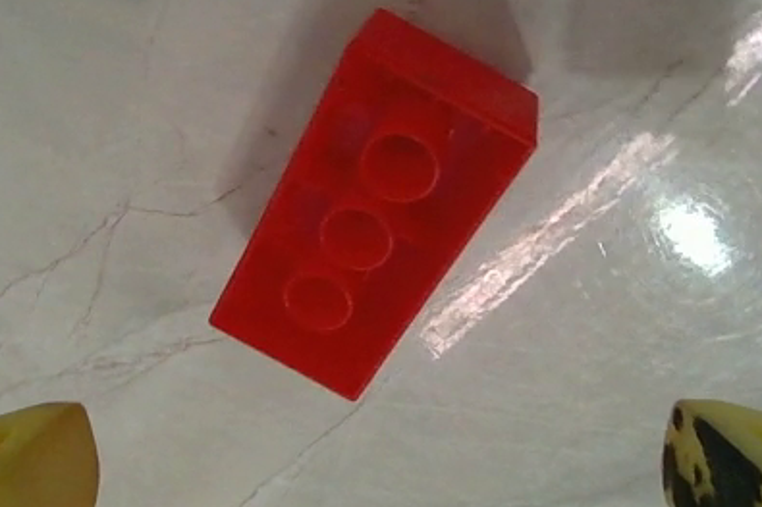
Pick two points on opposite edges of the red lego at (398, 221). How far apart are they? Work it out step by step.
Real span ≈ 3.1 cm
Edge pixels: (290, 163), (458, 254)
Span in pixels = √((458 − 290)² + (254 − 163)²) = 191 px
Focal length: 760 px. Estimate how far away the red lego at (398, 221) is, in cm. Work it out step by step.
Depth = focal length × real span ÷ span in pixels = 760 × 3.1 ÷ 191 = 12.3 cm
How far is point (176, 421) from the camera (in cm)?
19.0
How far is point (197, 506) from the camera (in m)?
0.203
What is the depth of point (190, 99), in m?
0.148
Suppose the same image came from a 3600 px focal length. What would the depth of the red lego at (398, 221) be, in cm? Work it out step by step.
Depth = focal length × real span ÷ span in pixels = 3600 × 3.1 ÷ 191 = 58.4 cm
